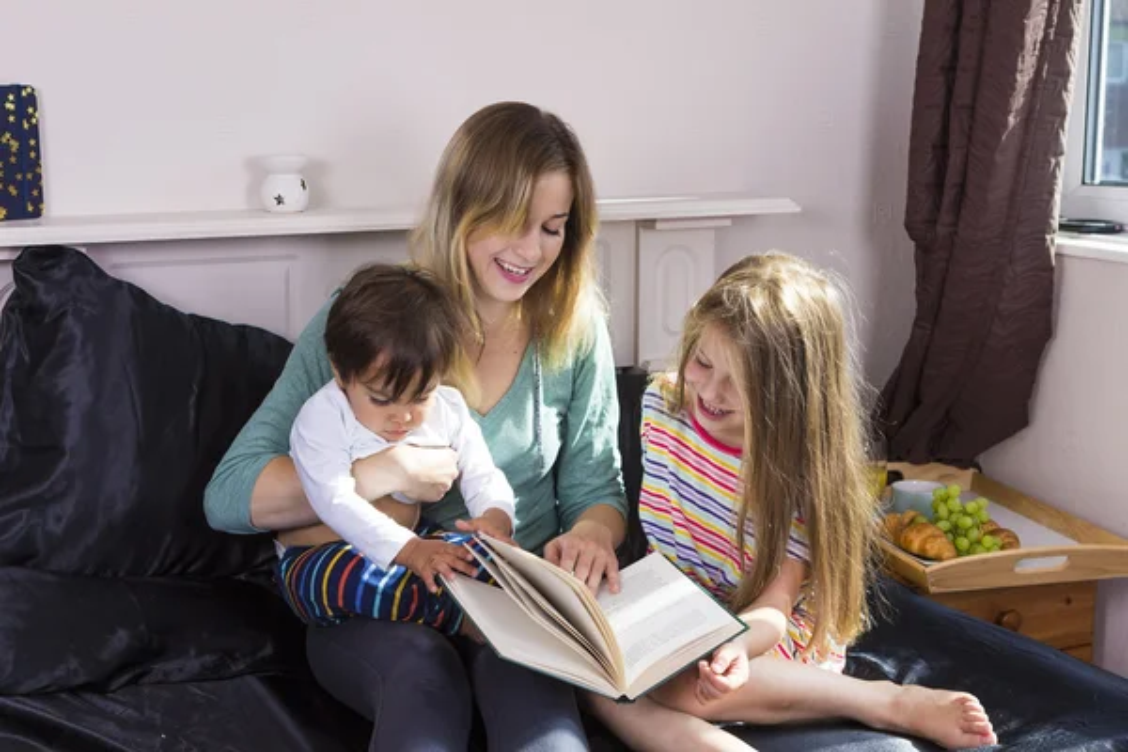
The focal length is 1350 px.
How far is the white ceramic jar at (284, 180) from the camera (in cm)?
206.4
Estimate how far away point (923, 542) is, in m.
2.057
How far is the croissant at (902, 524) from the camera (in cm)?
213.7
